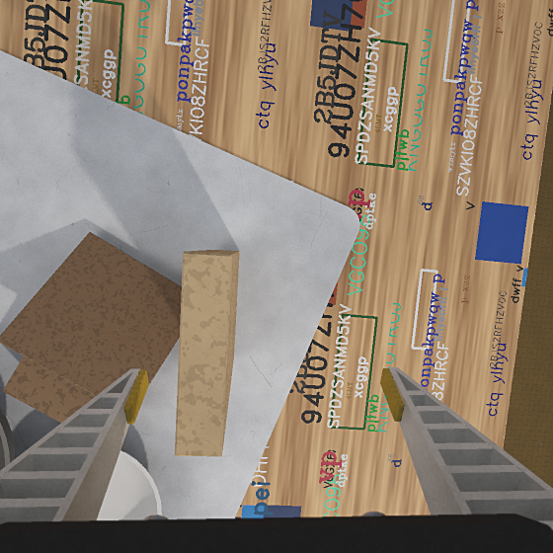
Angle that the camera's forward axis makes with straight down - 6°
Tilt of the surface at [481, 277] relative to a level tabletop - 0°
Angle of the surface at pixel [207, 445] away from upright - 90°
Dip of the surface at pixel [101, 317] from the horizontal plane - 26°
